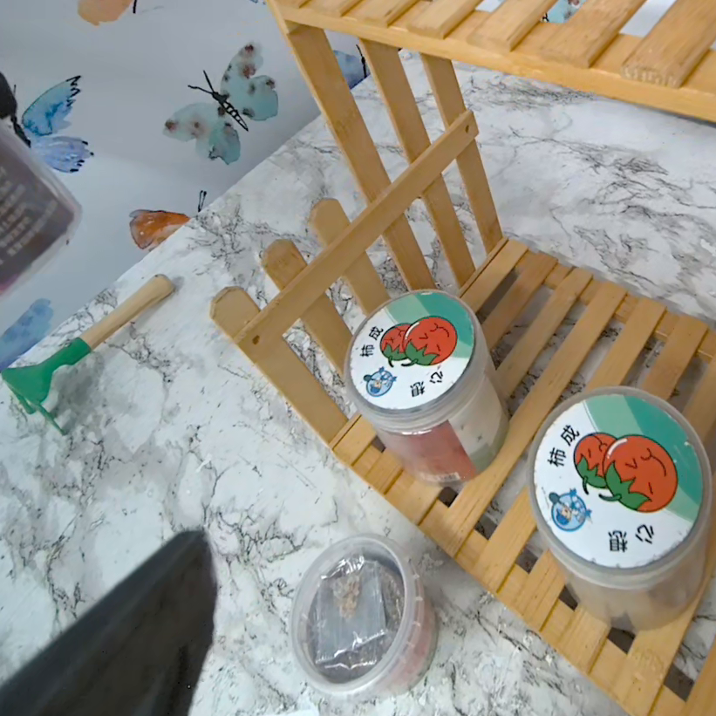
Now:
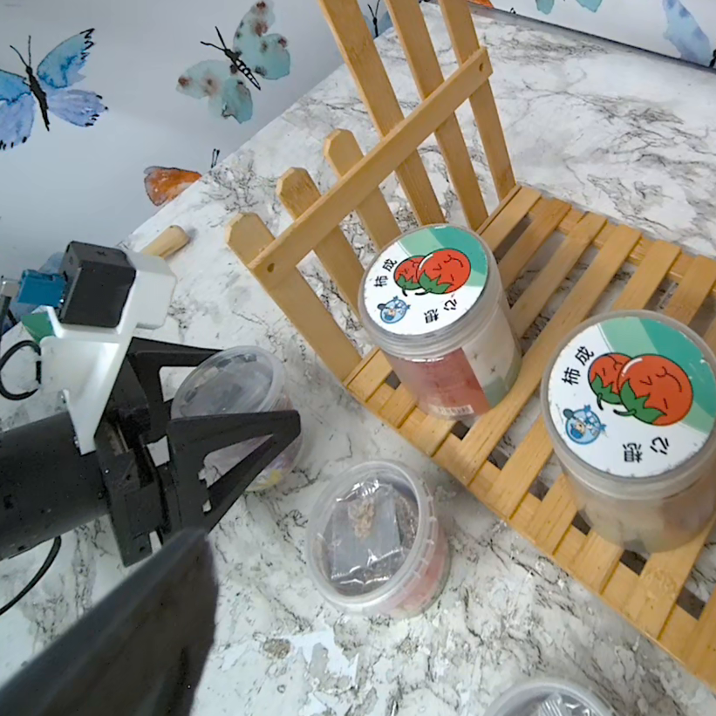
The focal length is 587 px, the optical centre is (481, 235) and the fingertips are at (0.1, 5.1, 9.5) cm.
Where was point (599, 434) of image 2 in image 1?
[585, 521]
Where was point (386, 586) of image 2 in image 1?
[372, 672]
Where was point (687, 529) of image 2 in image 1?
[675, 606]
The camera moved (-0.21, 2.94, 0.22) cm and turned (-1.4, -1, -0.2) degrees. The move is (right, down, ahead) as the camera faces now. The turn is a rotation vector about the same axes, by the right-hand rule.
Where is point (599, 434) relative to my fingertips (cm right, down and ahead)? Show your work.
Match in image 1: (585, 521)
Lens distortion: small, but non-square pixels can throw off triangulation
Depth ≈ 25.9 cm
Right of the camera ≈ 5.2 cm
Down from the camera ≈ 8.2 cm
Offset = (right, down, depth) - fingertips = (5.2, 8.2, 25.9) - (0.1, 5.1, 9.5) = (5.1, 3.1, 16.4) cm
If I closed now, would that point be between the fingertips? no
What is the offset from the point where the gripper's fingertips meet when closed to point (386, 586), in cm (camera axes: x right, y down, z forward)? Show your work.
Match in image 1: (372, 672)
Lens distortion: small, but non-square pixels can throw off triangulation
Depth ≈ 28.3 cm
Right of the camera ≈ -4.6 cm
Down from the camera ≈ 15.8 cm
Offset = (right, down, depth) - fingertips = (-4.6, 15.8, 28.3) - (0.1, 5.1, 9.5) = (-4.7, 10.7, 18.8) cm
If I closed now, would that point be between the fingertips? no
